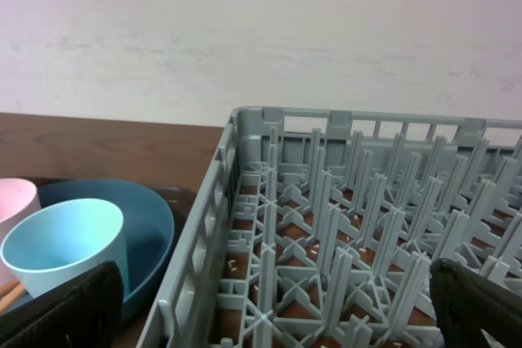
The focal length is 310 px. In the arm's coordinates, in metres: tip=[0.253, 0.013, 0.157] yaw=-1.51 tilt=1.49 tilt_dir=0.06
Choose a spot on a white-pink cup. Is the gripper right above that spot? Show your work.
White-pink cup: at (0, 199)
Where the gripper would land: below the image
Offset right in the image ≈ -0.240 m
Offset up in the image ≈ 0.162 m
Image right, in the arm's axes = (cos(yaw), sin(yaw)) = (cos(-1.51), sin(-1.51)) = (0.061, -0.998)
Image up, in the arm's axes = (-sin(yaw), cos(yaw)) = (0.998, 0.061)
Move = offset right × image right + offset up × image up = -0.240 × (0.061, -0.998) + 0.162 × (0.998, 0.061) = (0.147, 0.249) m
New position = tip + move = (0.253, 0.013) + (0.147, 0.249) = (0.400, 0.262) m
Distance to move = √(0.147² + 0.249²) = 0.289 m
Lined up (within 0.02 m)? 0.289 ≥ 0.02, so no
